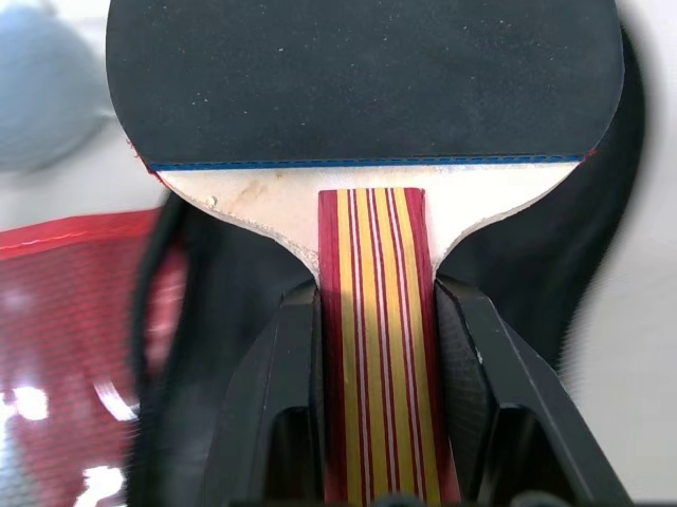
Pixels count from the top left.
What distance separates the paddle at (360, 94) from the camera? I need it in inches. About 4.2 in.
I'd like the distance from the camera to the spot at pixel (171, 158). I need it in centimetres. Roughly 10.2 cm from the viewpoint.
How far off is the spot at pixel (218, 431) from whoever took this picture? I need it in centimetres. Approximately 5.8 cm.
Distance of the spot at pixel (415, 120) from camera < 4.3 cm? No.
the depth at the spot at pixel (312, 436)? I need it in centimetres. About 6.1 cm.
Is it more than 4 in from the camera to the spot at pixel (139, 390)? Yes.
